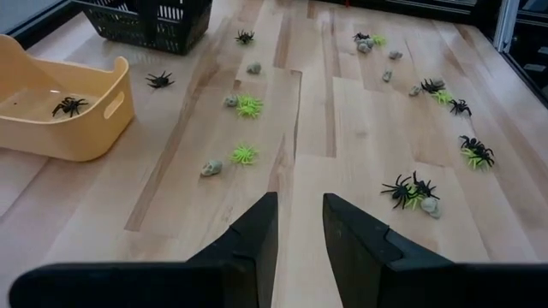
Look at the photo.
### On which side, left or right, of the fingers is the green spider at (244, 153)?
left

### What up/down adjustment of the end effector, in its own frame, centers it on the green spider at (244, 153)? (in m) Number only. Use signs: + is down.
0.038

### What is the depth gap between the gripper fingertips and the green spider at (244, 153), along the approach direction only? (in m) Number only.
0.169

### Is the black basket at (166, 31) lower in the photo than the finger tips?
no

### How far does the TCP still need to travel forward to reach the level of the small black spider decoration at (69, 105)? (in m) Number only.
0.193

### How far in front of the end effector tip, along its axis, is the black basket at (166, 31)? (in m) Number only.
0.292

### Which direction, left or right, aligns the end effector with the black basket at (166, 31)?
left

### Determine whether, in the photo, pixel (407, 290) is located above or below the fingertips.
below

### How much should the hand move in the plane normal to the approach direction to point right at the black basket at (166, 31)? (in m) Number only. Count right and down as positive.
[-0.153, -0.086]

